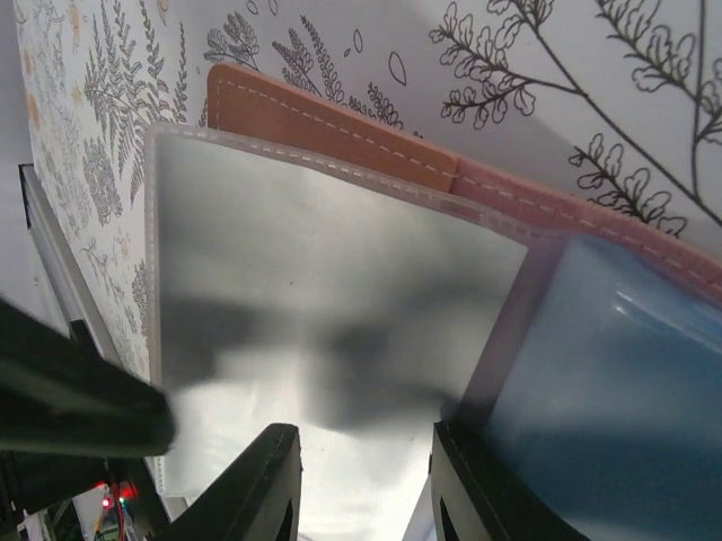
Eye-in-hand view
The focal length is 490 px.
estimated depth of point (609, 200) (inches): 2.7
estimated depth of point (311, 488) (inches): 4.6
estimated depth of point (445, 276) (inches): 3.2
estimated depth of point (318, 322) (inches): 3.6
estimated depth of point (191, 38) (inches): 6.2
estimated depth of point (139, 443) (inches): 3.6
